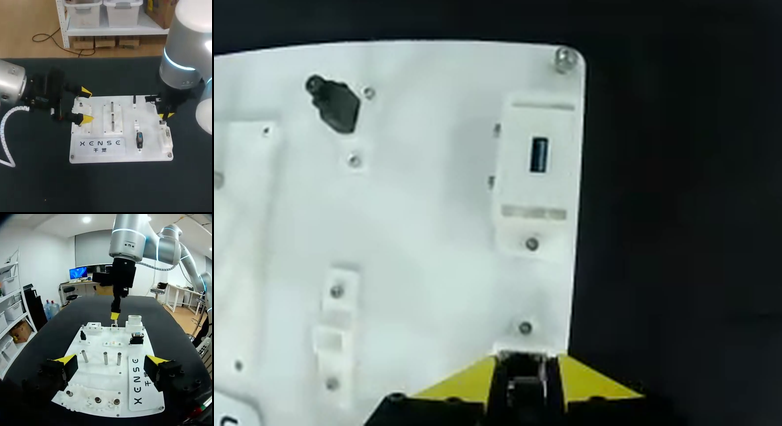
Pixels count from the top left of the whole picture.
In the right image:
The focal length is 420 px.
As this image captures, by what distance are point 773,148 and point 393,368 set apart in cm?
19.1

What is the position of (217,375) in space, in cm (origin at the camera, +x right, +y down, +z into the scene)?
(-14.2, 7.9, 16.0)

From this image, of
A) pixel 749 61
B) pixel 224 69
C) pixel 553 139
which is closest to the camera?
pixel 553 139

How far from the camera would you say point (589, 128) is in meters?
0.170

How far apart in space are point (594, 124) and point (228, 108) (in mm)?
186

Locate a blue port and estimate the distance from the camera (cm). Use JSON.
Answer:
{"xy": [537, 155], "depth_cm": 14.1}

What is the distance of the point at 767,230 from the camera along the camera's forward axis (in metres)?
0.154

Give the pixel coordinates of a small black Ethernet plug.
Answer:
(517,418)

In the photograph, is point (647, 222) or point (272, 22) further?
point (272, 22)

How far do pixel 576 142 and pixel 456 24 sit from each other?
0.092 metres

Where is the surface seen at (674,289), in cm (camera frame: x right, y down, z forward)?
(7.1, 3.1, 15.5)

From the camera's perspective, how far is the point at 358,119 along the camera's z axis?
0.568 ft

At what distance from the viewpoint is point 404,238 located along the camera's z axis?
162 mm

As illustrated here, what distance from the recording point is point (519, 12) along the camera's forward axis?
0.598ft

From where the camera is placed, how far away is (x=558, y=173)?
13.9cm

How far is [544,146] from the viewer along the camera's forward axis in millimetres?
141

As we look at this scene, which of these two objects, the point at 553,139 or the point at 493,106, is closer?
the point at 553,139

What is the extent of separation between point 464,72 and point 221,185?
129 mm

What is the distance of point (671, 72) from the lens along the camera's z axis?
0.560 ft
